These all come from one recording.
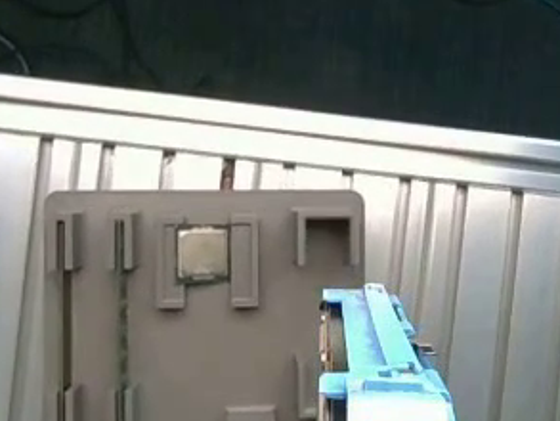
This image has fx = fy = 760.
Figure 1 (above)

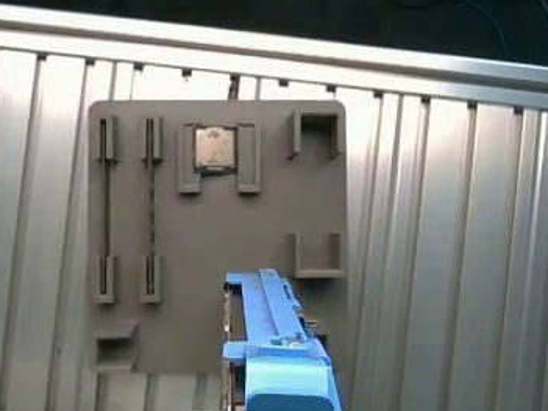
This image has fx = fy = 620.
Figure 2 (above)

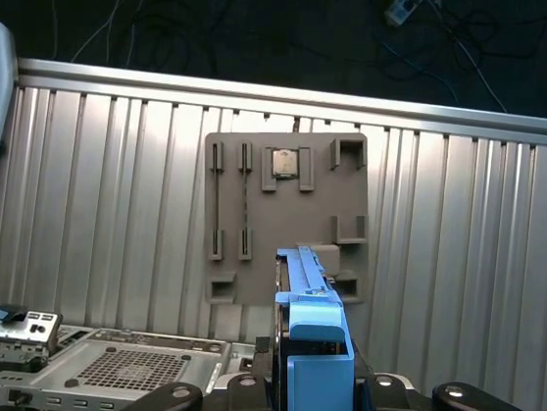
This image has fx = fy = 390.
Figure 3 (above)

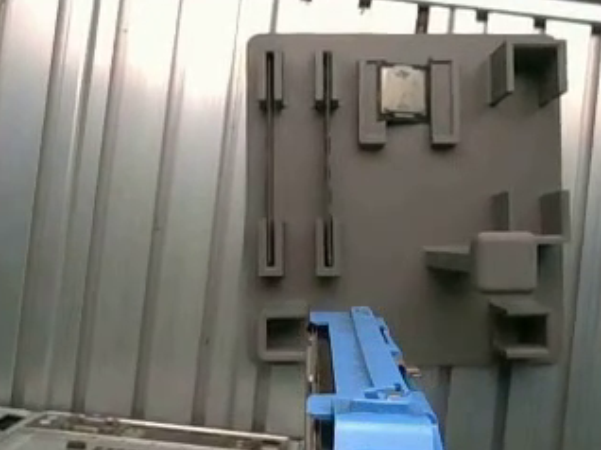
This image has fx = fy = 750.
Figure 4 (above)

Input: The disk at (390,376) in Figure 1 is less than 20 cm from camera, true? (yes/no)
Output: yes
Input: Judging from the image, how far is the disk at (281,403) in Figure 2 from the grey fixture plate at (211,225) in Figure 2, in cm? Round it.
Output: 38
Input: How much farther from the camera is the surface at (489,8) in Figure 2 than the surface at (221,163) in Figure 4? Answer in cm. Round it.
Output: 89
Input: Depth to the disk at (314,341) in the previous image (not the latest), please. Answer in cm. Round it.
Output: 12
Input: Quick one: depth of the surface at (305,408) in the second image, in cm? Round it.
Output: 12
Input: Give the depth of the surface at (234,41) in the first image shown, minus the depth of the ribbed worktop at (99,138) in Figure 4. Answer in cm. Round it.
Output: 84
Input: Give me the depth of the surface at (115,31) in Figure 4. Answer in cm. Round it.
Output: 50
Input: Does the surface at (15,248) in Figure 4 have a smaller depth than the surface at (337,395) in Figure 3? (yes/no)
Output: no
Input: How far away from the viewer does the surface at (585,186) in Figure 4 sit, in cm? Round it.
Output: 50
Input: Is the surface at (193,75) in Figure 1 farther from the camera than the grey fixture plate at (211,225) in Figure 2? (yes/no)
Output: yes
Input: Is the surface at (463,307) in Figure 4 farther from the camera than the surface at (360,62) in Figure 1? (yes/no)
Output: no
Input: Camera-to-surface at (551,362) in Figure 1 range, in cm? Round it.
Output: 51
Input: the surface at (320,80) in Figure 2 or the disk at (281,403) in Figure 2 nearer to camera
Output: disk at (281,403) in Figure 2
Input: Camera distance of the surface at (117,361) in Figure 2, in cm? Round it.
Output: 46
